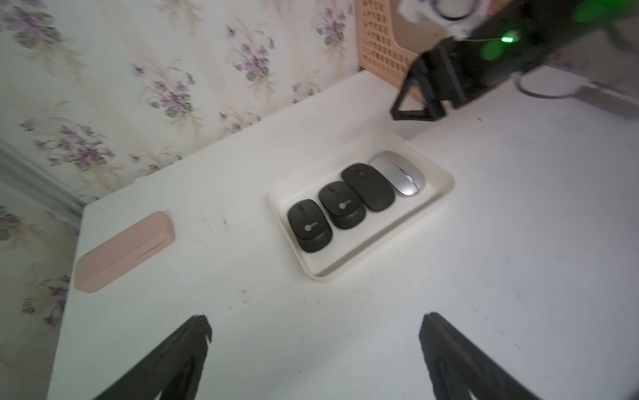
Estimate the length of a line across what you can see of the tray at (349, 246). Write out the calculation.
Real size ≈ 28.2 cm
Edges: (288, 240), (426, 157)
Apparent size = √((426 - 288)² + (240 - 157)²) = 161 px
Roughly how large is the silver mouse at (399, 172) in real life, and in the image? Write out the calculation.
Real size ≈ 10.6 cm
Edges: (379, 153), (419, 191)
Apparent size = √((419 - 379)² + (191 - 153)²) = 55 px
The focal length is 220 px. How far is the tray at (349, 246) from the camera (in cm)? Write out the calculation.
Depth = focal length · real size / apparent size = 220 · 28.2 / 161 = 38.5 cm
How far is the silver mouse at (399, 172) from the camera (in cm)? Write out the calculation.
Depth = focal length · real size / apparent size = 220 · 10.6 / 55 = 42.4 cm
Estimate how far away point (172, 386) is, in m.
0.078
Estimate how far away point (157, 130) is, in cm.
53.4
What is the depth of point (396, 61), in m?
0.551
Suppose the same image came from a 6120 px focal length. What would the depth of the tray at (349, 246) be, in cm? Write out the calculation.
Depth = focal length · real size / apparent size = 6120 · 28.2 / 161 = 1072.0 cm
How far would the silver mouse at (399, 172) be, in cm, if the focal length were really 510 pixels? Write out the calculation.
Depth = focal length · real size / apparent size = 510 · 10.6 / 55 = 98.3 cm
